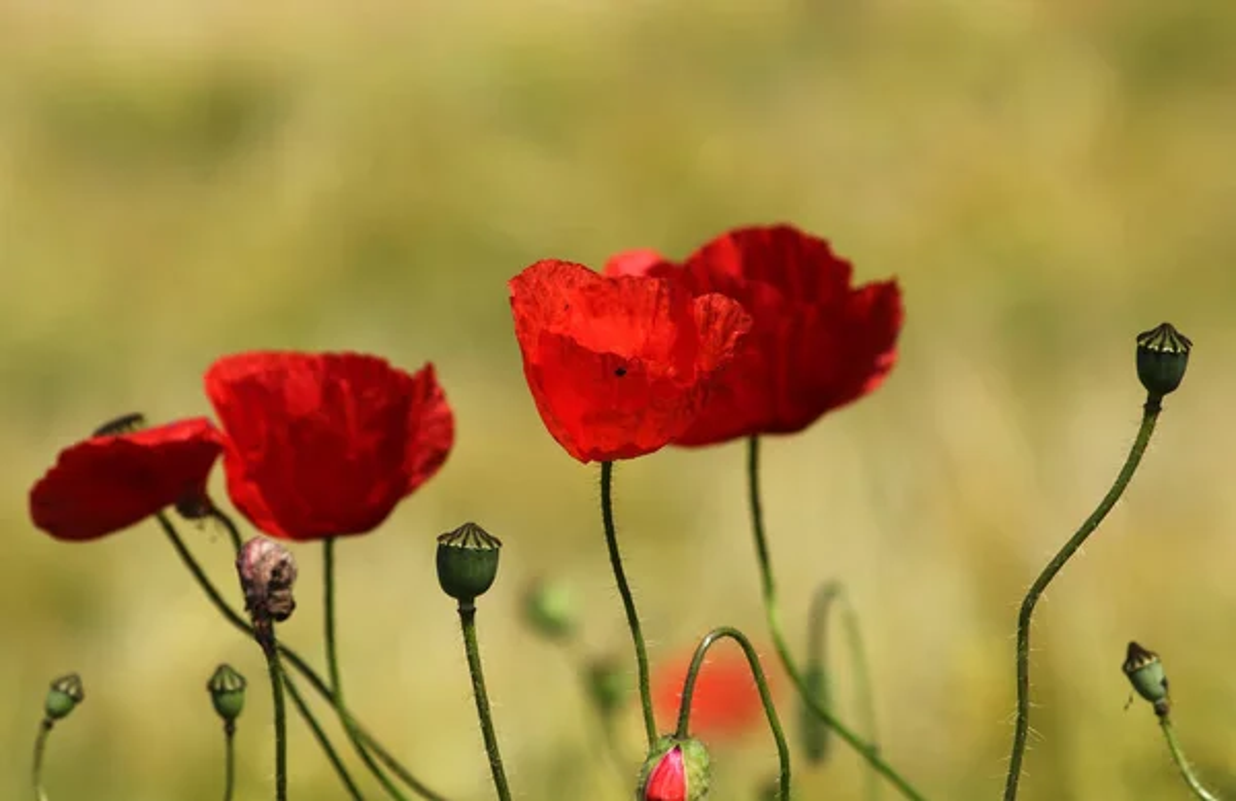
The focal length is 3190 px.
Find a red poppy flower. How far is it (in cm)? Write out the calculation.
Pixel: (787, 330)
Endpoints: (631, 252), (872, 390)
Apparent span = √((872 - 631)² + (390 - 252)²) = 278 px
True span ≈ 5.4 cm
Depth = focal length × true span / apparent span = 3190 × 5.4 / 278 = 62.0 cm
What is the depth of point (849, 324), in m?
0.62
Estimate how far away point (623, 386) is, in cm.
52.0
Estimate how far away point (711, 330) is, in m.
0.53
